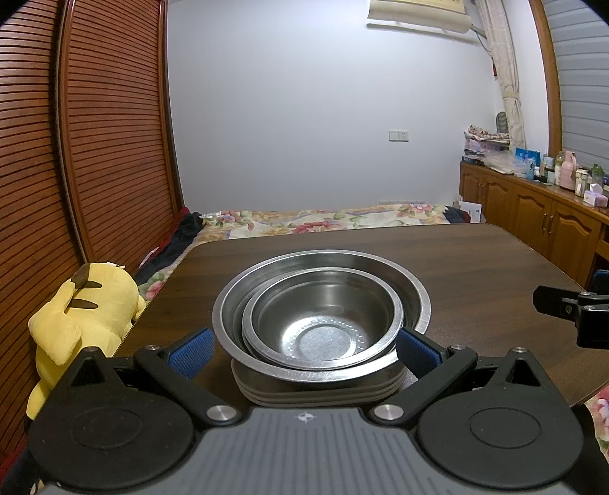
the surface at <210, 219> ↔ the surface at <401, 202> distance: 1.60 meters
distance from camera to the surface at <433, 162>: 2.11 meters
the surface at <410, 243> range from camera: 0.49 meters
distance camera to the surface at <401, 202>: 2.27 meters
Distance (the surface at <490, 464>, the surface at <372, 197>): 2.36 meters
distance camera to the surface at <146, 98>: 0.94 meters
the surface at <372, 197> camera distance: 2.26 meters
